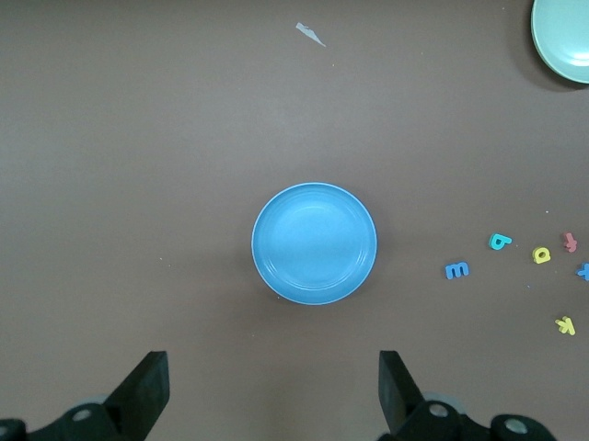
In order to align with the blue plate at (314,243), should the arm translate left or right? That's right.
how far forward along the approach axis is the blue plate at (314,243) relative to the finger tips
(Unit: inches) Estimated 16.6 in.
